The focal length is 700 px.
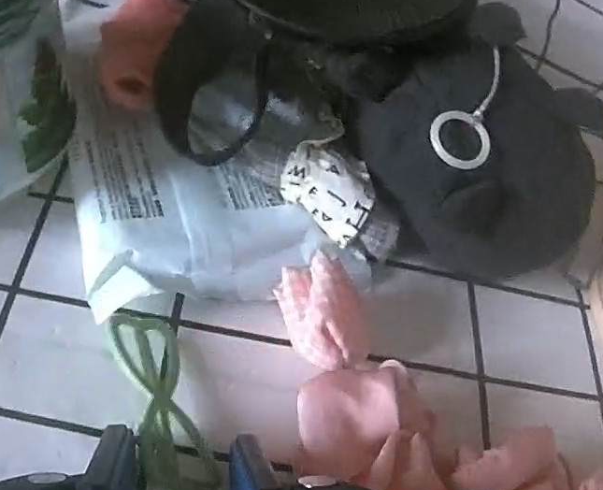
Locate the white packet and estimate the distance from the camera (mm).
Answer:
(178, 226), 202 mm

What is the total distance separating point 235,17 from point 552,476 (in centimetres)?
15.0

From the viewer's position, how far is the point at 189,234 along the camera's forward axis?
0.662 ft

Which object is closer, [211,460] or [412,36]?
[211,460]

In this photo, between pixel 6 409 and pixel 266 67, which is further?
pixel 266 67

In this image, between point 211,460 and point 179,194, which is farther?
point 179,194

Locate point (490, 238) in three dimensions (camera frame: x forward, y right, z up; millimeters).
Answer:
(203, 56, 2)

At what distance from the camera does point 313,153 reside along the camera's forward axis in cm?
20.6

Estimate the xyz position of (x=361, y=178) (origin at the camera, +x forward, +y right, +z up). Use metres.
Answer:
(0.207, 0.018, 0.020)

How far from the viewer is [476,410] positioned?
203mm

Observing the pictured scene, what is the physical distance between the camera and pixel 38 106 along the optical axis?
0.608 feet

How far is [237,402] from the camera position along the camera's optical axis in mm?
185

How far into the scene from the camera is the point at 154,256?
0.195 metres

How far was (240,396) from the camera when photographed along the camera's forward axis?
0.187m

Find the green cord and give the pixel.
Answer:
[166,412]

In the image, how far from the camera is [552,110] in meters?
0.202

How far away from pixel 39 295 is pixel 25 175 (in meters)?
0.036

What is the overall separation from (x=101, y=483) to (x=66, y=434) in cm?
7.2
